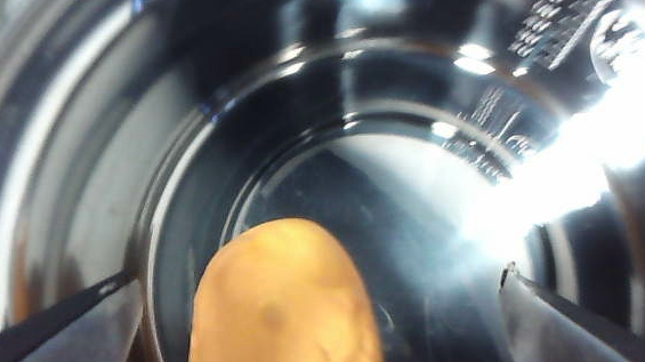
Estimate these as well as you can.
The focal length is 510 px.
Where is the potato left-right relative to the gripper fingers, and how far? Roughly is fine.
1 centimetre to the left
Does the hand have to go higher or lower in its camera image to point at the potato?
down
Let me know the depth of the potato. Roughly is fine.
14 centimetres
